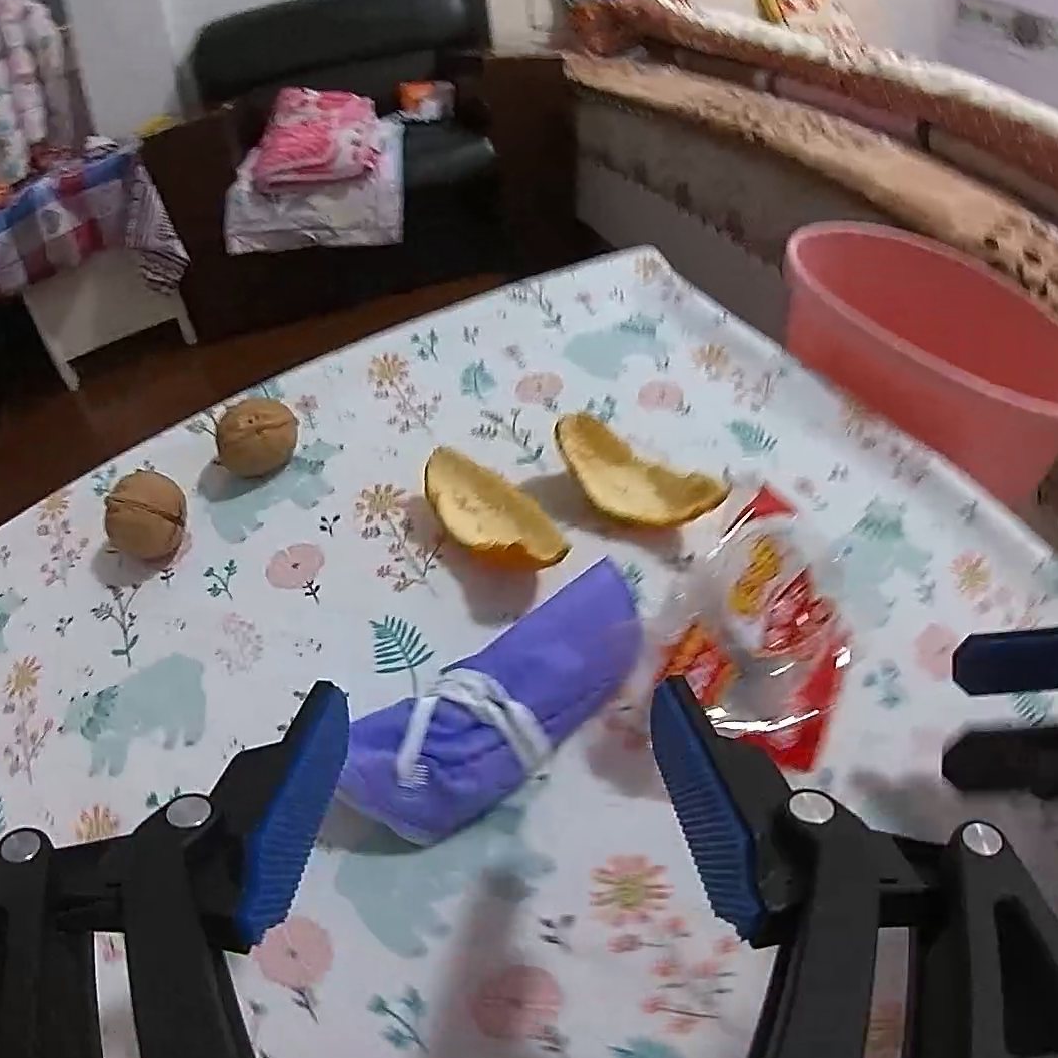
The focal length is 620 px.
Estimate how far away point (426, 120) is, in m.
1.222
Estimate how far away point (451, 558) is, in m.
0.226
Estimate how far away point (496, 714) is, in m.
0.158
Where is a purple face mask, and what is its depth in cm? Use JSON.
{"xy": [428, 766], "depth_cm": 15.2}
